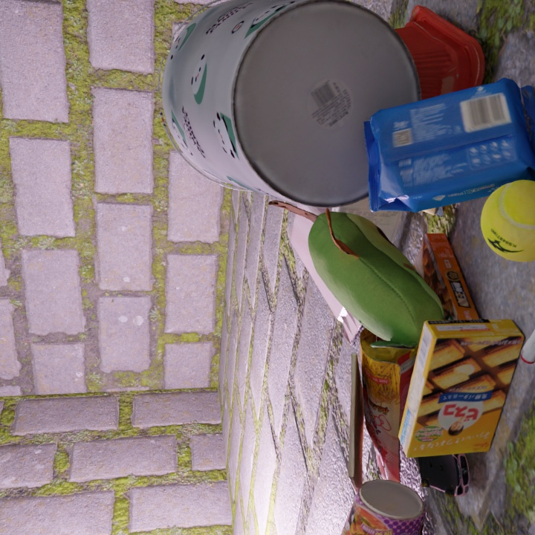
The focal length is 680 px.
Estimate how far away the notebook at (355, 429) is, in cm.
87.5
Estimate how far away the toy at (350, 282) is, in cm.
73.5
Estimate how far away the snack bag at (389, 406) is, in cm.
88.9
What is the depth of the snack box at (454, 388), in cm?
63.1
